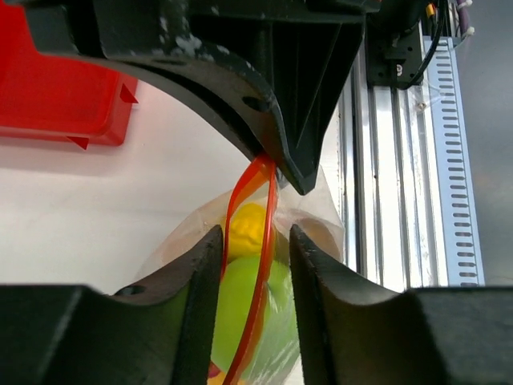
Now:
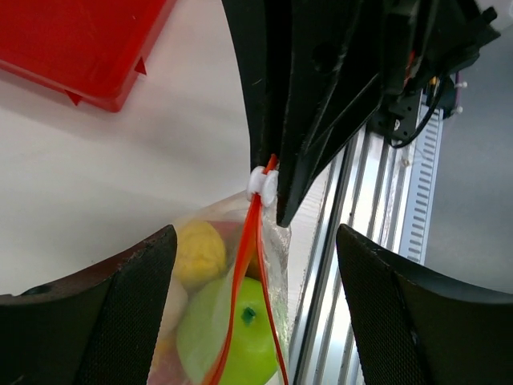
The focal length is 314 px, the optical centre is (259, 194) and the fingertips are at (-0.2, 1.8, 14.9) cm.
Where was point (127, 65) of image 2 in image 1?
[110, 97]
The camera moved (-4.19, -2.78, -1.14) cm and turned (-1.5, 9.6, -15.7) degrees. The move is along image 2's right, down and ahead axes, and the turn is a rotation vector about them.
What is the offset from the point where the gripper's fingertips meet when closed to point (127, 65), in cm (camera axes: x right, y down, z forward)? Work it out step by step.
Same point in image 1: (110, 97)
Lens distortion: small
Without the rotation = (110, 97) rotated by (1.5, -9.6, 15.7) degrees = (76, 30)
Shift in x = 76 - 127 = -51 px
Pixels from centre = 76 - 259 = -183 px
Depth = (focal length × move right - pixels from centre × move ahead) / shift = (314 × (-4.19) - (-183) × (-1.14)) / (-51) = (-1315.66 - 208.62) / (-51) = -1524.28 / (-51) = 29.9 cm
Right of the camera ≈ -12.7 cm
Down from the camera ≈ -12.5 cm
Offset = (right, down, depth) - fingertips = (-12.7, -12.5, 29.9) - (-0.2, 1.8, 14.9) = (-12.5, -14.3, 15.0) cm
Between the fingers? no
